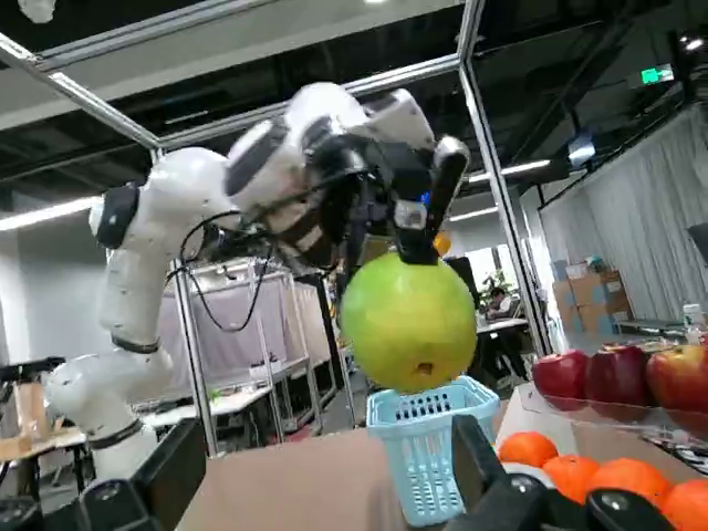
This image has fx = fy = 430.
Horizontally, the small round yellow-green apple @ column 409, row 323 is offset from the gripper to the right.
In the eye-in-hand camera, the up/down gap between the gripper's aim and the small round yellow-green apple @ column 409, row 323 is 0.6 cm up.
